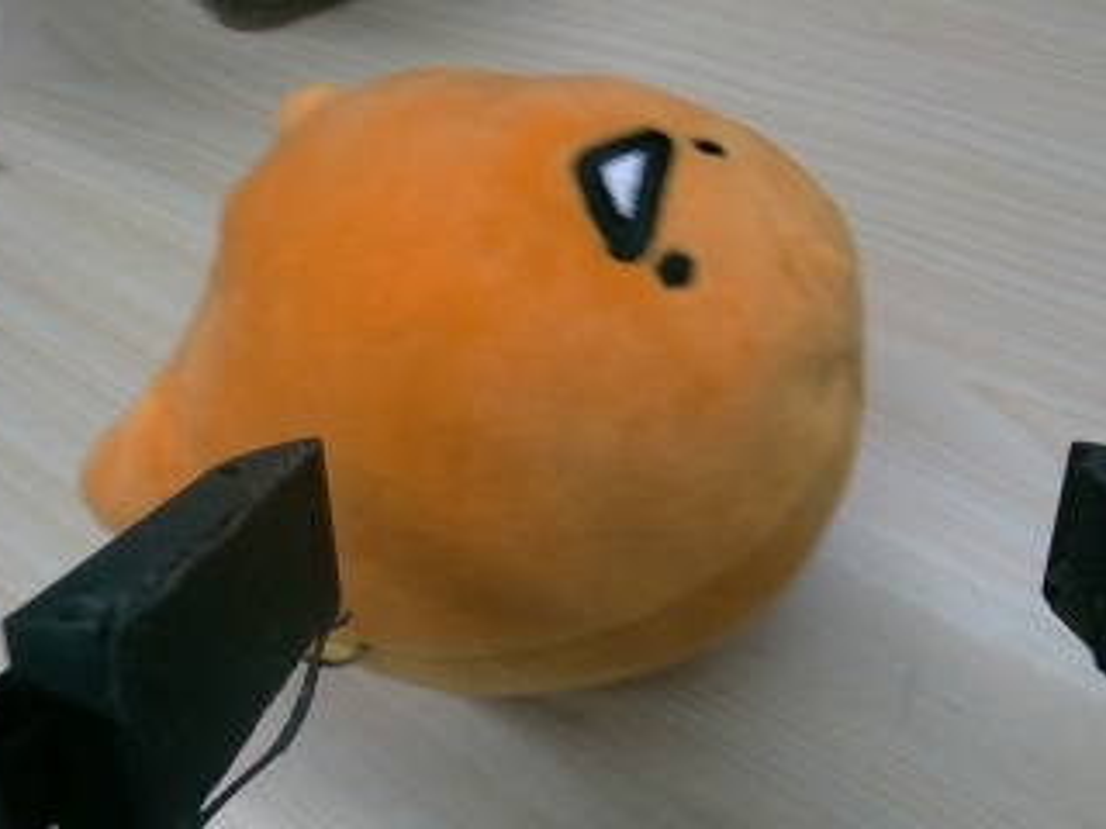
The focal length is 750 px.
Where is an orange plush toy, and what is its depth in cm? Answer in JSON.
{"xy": [530, 302], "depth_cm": 10.7}
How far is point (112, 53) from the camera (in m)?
0.324
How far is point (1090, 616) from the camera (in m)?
0.081
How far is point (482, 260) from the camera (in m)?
0.109
